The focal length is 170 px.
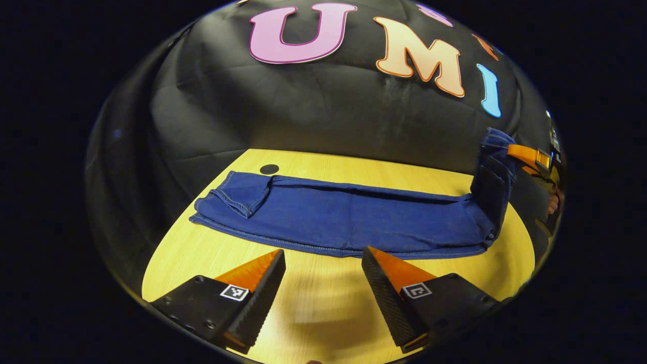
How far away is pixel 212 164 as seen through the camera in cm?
51.9

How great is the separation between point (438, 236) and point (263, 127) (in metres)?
0.573

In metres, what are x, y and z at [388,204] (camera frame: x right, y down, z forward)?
(0.144, 0.056, 0.336)

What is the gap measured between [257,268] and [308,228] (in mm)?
172

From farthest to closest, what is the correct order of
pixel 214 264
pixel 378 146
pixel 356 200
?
pixel 378 146
pixel 356 200
pixel 214 264

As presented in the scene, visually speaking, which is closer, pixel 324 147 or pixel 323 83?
pixel 323 83

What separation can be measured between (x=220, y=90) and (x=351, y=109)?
0.431 meters

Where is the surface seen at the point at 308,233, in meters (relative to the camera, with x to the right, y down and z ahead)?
(-0.025, 0.097, 0.258)

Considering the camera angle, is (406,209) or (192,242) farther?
(406,209)

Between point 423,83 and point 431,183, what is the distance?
1.186ft

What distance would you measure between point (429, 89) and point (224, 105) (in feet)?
2.125

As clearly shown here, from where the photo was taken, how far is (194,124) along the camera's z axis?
0.424 metres

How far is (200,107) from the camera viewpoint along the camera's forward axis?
39.4 cm

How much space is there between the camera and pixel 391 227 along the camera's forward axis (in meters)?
0.278

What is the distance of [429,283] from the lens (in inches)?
2.42

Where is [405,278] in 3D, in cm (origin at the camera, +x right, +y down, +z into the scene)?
(5.4, 7.2, 8.0)

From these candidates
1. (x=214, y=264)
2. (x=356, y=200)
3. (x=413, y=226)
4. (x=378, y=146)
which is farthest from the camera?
(x=378, y=146)

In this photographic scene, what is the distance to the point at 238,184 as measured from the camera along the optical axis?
33.9 centimetres

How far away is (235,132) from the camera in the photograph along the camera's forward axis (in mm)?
476

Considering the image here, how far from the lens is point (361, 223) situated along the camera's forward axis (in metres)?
0.286

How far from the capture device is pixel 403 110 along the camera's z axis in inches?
15.41

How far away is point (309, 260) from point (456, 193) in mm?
522

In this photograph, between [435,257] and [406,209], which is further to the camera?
[406,209]
